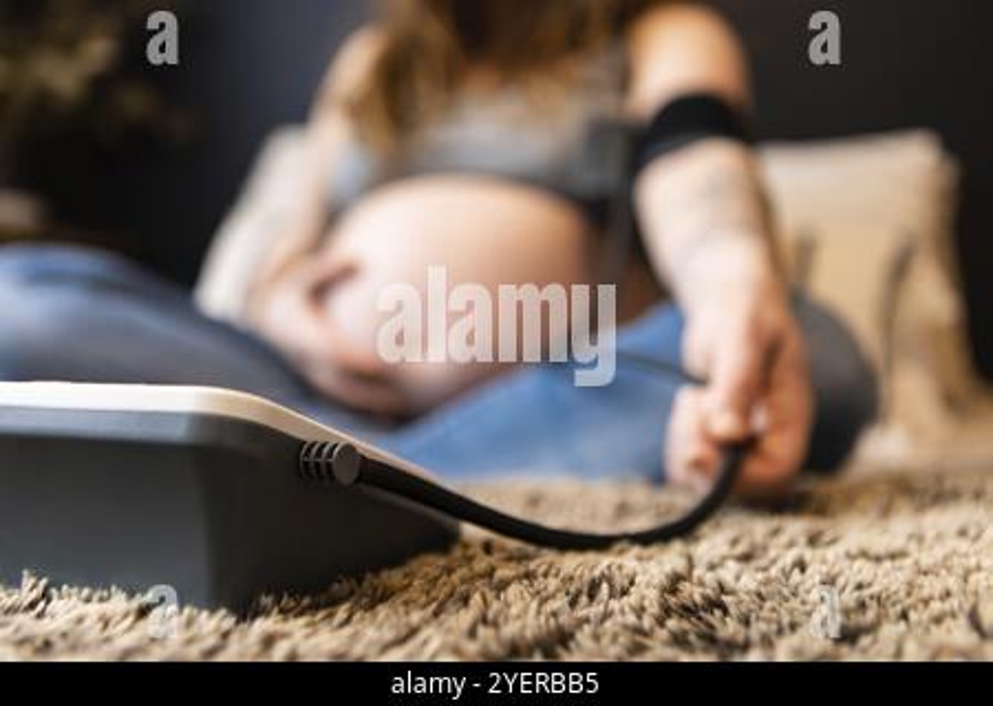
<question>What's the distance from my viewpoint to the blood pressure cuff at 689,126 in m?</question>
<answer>1.68</answer>
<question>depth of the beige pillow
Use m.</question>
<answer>2.12</answer>
